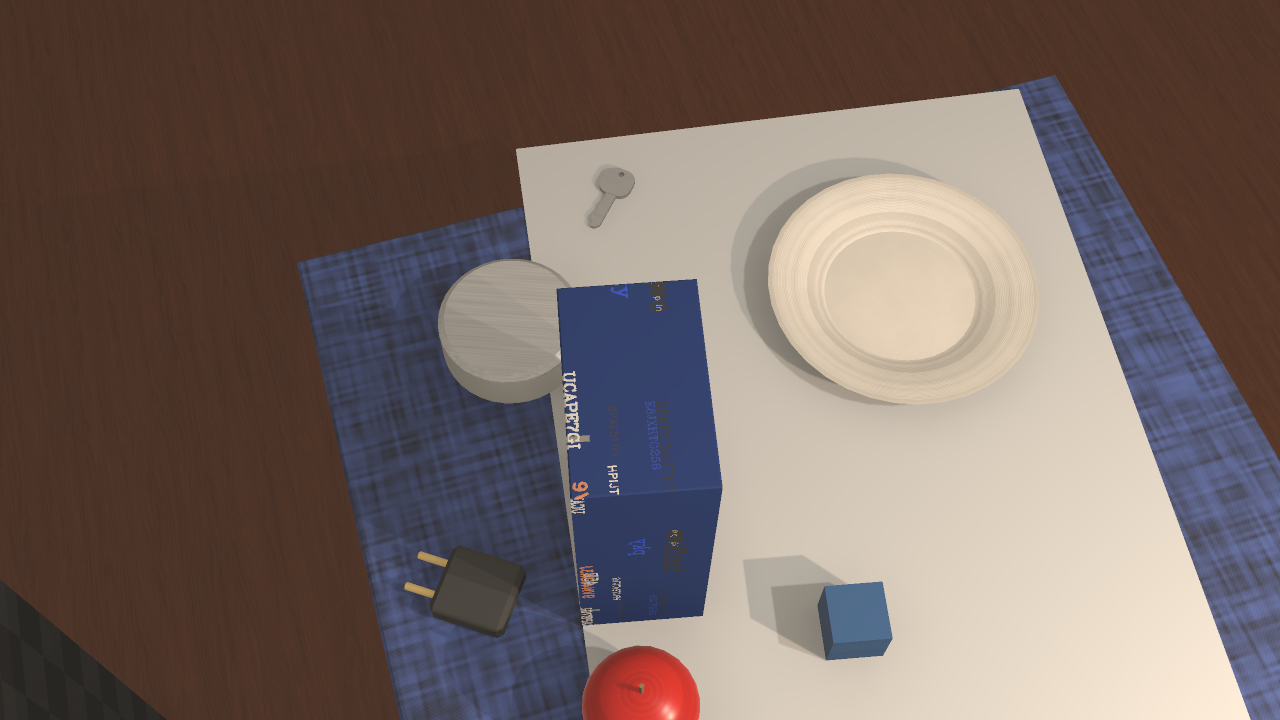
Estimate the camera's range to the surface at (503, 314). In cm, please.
81.0 centimeters
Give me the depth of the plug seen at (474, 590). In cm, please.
75.1 centimeters
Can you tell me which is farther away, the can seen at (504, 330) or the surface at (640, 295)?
The can seen at (504, 330)
